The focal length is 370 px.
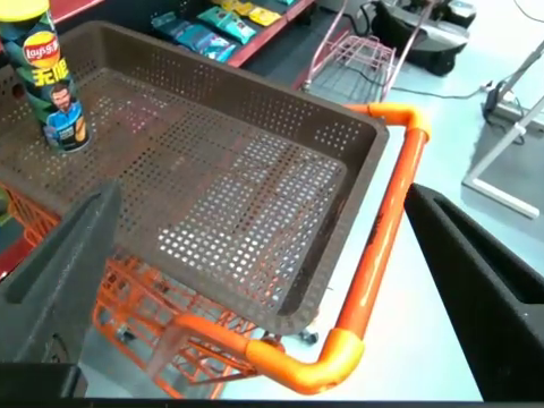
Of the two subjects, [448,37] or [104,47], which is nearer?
[104,47]

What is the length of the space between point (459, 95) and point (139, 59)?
1849mm

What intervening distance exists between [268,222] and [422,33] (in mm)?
1812

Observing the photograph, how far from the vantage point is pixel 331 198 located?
21.02 inches

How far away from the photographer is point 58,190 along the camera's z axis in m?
0.481

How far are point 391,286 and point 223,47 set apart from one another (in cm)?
95.6

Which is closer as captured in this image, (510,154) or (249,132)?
(249,132)

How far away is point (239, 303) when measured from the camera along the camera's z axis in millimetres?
366

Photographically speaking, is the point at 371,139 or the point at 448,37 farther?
the point at 448,37

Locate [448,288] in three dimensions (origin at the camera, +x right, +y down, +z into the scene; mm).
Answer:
(47, 23, 105)

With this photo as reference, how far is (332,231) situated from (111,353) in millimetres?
914

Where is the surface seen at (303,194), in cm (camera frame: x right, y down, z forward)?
(4.2, -1.3, 53.3)

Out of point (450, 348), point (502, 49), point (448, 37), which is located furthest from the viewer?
point (502, 49)

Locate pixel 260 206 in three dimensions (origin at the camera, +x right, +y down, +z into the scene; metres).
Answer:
(-0.018, 0.004, 0.510)

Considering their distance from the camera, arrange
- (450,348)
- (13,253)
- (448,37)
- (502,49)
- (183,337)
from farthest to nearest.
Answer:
(502,49)
(448,37)
(450,348)
(13,253)
(183,337)

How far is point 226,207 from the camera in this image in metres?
0.502

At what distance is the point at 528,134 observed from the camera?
2.018 meters

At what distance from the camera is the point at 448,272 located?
10.5 centimetres

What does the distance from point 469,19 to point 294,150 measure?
1.969 meters

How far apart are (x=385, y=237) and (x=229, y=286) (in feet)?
0.589

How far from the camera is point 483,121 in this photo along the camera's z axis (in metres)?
1.934

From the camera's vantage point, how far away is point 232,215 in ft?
1.626

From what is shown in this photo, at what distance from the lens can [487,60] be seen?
225.4 cm
